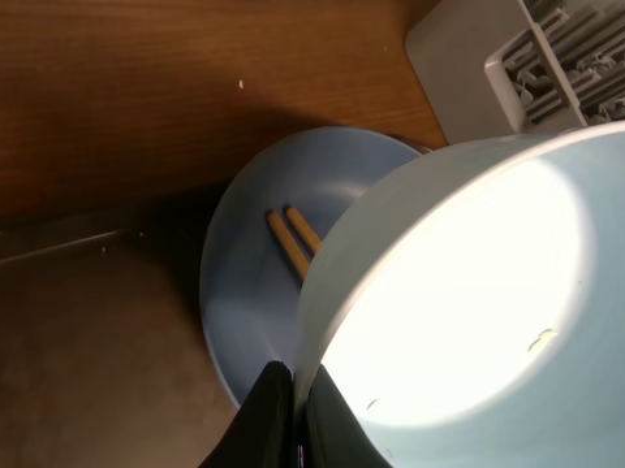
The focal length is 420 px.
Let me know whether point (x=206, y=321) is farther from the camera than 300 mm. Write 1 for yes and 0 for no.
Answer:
0
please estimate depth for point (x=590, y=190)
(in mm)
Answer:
118 mm or so.
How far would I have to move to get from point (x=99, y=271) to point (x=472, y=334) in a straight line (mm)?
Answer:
They're about 189 mm apart.
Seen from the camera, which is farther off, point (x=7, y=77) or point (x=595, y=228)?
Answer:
Point (x=7, y=77) is more distant.
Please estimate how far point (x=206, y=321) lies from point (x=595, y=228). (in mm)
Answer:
Roughly 157 mm.
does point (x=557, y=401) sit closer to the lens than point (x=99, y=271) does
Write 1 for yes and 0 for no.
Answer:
1
